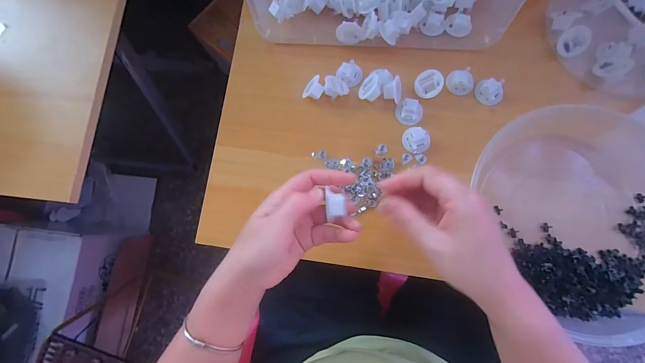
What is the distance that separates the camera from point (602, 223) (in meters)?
0.31

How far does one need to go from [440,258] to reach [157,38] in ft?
4.14

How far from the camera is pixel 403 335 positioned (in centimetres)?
41.7

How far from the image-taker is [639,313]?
273 millimetres

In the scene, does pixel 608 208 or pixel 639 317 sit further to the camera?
pixel 608 208

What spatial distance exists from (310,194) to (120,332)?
848 mm

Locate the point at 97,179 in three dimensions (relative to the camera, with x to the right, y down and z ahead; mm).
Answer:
(-686, -7, 835)

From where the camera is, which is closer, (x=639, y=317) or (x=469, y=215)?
(x=469, y=215)

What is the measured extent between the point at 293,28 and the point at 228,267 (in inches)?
12.82

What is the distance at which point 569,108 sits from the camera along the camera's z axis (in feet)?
0.98

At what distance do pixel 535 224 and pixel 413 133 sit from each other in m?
0.17

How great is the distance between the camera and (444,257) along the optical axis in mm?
207

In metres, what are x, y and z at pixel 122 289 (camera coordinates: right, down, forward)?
(-0.524, 0.283, 0.719)

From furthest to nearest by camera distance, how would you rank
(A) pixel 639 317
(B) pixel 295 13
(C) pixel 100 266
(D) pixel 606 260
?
(C) pixel 100 266
(B) pixel 295 13
(D) pixel 606 260
(A) pixel 639 317

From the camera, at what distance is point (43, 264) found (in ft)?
2.02

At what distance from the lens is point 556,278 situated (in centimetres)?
28.7

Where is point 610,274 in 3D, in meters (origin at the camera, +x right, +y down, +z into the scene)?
(0.305, 0.098, 0.290)

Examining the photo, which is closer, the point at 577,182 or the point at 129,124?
the point at 577,182

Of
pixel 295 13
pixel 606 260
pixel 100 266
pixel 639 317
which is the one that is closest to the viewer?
pixel 639 317

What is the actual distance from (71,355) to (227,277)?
0.52m

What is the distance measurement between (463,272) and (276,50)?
1.146 feet

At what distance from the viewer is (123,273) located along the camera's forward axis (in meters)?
0.71

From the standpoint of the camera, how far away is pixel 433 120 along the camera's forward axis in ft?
1.14
